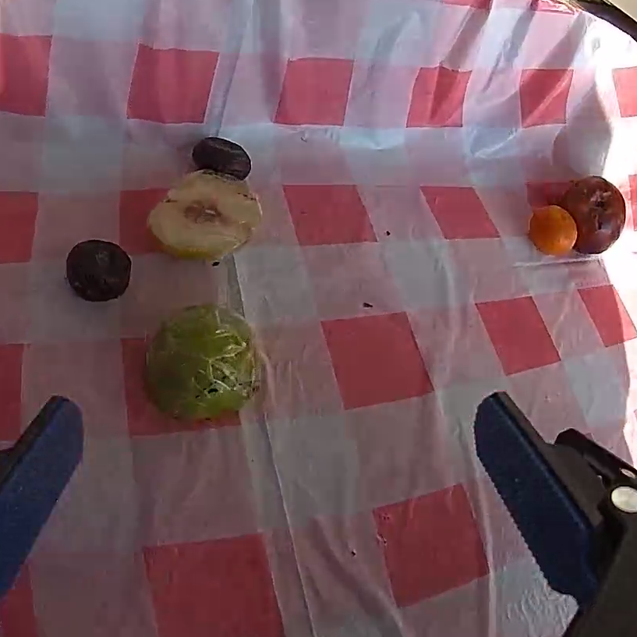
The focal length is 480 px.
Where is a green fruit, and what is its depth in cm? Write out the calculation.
Location: (202, 371)
Opposite edges: (193, 306), (207, 418)
Size in the image = √((207 - 193)² + (418 - 306)²) = 113 px
Physical size ≈ 5.5 cm
Distance = focal length × physical size / size in the image = 480 × 5.5 / 113 = 23.4 cm
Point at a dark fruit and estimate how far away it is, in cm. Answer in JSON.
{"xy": [97, 269], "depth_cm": 24.2}
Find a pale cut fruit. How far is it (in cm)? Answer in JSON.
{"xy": [206, 216], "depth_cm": 27.3}
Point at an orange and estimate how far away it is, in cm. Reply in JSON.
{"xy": [553, 230], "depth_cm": 33.6}
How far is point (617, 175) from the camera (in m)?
0.359
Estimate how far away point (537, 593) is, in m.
0.195
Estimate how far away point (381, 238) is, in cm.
32.7
